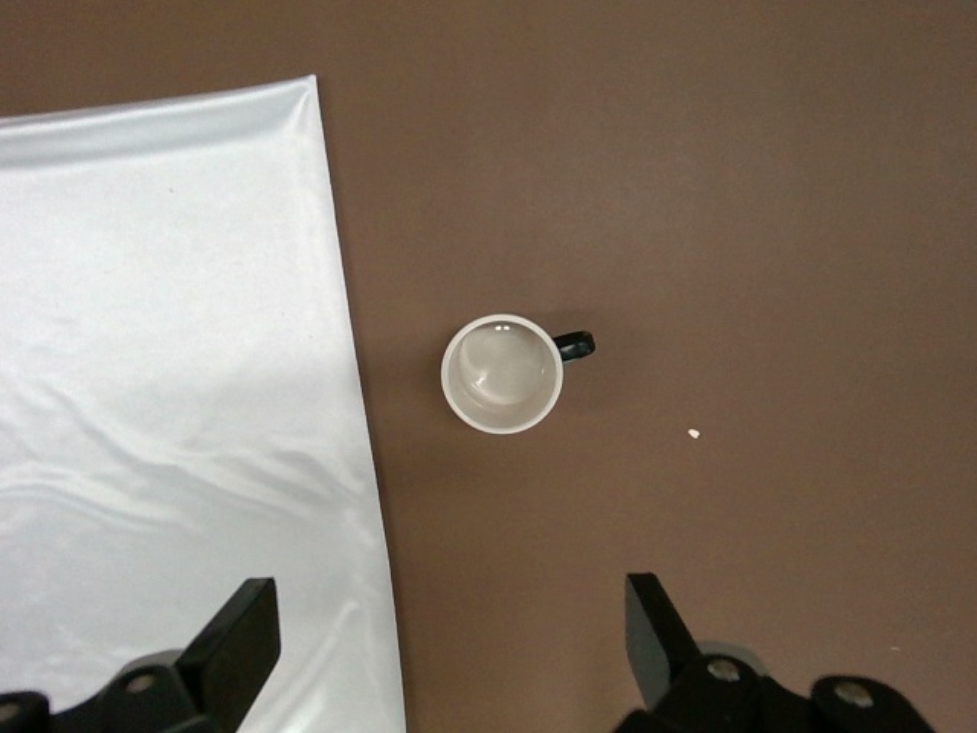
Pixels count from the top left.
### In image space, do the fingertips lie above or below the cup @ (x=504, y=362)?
Below

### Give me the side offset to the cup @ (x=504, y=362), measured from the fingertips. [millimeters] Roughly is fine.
Right by 26 mm

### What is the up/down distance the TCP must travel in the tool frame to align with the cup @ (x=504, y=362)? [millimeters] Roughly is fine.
Up by 21 mm

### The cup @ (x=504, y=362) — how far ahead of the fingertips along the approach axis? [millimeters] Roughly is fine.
Roughly 385 mm

